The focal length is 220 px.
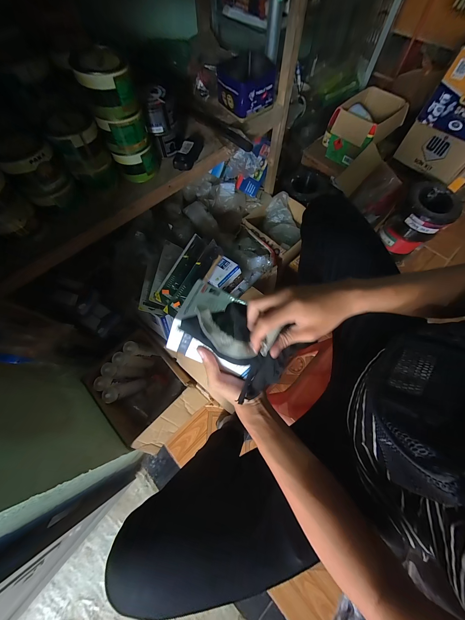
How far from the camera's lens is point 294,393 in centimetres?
51.9

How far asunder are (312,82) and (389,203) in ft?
2.057

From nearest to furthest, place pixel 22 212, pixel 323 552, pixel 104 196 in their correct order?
pixel 323 552
pixel 22 212
pixel 104 196

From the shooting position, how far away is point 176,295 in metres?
0.691

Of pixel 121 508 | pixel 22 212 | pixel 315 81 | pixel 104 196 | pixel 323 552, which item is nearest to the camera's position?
pixel 323 552

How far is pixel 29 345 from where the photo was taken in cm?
45.3

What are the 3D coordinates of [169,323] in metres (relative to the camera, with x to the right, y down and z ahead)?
(-0.193, 0.043, 0.687)

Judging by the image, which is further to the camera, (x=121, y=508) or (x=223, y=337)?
(x=121, y=508)

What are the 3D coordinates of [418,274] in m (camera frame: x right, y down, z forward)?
(0.270, -0.051, 0.325)

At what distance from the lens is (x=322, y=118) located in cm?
110.9

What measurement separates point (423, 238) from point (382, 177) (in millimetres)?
325

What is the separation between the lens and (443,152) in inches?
38.06

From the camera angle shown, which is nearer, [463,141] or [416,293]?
[416,293]

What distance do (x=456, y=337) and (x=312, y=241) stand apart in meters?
0.386

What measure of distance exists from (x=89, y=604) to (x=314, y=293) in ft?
3.937

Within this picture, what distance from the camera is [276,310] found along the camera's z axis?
0.272 m

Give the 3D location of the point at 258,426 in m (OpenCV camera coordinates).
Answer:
(0.039, 0.173, 0.331)

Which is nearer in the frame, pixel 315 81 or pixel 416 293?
pixel 416 293

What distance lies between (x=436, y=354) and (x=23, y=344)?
26.18 inches

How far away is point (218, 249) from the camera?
0.746 m

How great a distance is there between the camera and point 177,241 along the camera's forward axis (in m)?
0.901

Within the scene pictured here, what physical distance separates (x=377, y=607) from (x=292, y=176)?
1.313 metres

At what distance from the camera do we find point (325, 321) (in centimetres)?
28.9
